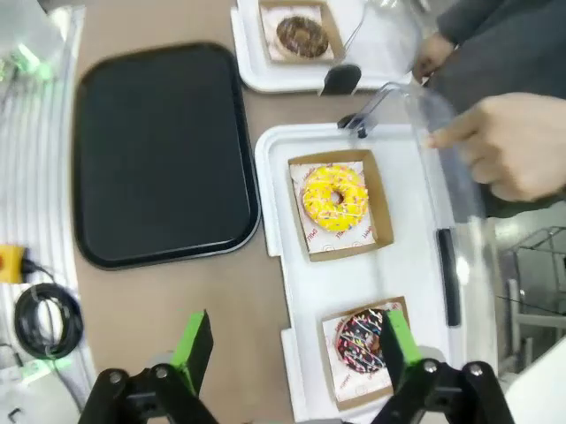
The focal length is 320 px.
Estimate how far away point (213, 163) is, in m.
0.430
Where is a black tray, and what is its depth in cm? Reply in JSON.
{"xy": [165, 190], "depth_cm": 41.3}
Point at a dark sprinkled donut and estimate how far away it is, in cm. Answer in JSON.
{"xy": [358, 348], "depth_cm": 38.3}
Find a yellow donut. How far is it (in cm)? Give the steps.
Pixel: (339, 215)
Opposite edges: (302, 198), (368, 198)
Size in pixels = 368 - 302 = 66 px
Physical size ~ 9.1 cm
Depth = focal length * physical size / size in pixels = 320 * 9.1 / 66 = 44.1 cm
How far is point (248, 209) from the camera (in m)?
0.428
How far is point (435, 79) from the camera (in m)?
0.544
